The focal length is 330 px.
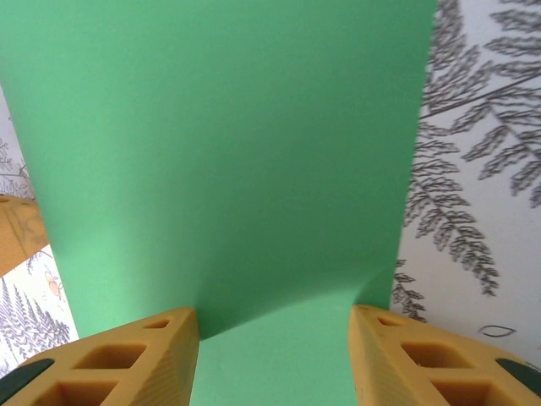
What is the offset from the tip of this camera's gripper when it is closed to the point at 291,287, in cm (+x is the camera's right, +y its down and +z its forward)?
(0.5, -0.9, 0.7)

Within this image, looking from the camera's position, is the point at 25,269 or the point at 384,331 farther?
the point at 25,269

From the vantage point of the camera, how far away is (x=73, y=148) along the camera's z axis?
0.454 feet

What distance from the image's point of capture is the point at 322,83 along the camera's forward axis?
7.7cm

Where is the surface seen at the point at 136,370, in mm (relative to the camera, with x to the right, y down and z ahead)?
(-25, 31, 61)

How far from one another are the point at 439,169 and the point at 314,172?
29 millimetres

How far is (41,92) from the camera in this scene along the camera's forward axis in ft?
0.454

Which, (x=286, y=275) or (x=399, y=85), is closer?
(x=399, y=85)

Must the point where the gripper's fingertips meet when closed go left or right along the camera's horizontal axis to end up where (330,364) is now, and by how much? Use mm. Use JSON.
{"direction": "right", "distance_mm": 18}

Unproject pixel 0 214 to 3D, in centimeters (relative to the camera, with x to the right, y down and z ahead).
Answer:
(-12.9, 0.6, 15.7)

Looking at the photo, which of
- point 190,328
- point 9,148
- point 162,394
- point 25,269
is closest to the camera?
point 162,394

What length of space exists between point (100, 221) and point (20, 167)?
0.224 feet

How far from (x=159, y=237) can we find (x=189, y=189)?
29 millimetres

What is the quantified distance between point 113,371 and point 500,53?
0.092 metres

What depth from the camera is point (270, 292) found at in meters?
0.105

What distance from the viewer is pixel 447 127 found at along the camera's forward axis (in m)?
0.069

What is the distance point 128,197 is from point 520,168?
0.402 ft

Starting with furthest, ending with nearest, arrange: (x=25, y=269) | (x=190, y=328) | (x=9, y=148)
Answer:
1. (x=25, y=269)
2. (x=9, y=148)
3. (x=190, y=328)

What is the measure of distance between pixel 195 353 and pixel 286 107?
7.2cm

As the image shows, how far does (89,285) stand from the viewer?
16.8cm

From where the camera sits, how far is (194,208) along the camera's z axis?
111mm

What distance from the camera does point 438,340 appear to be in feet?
0.235

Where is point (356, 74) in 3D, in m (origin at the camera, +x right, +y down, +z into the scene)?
(0.019, -0.028, 0.073)

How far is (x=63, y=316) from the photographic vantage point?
0.208m

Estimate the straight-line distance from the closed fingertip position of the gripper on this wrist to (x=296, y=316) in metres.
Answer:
0.012

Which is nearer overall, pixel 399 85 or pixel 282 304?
pixel 399 85

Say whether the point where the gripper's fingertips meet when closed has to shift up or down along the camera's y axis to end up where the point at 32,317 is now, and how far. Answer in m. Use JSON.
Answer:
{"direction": "down", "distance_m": 0.049}
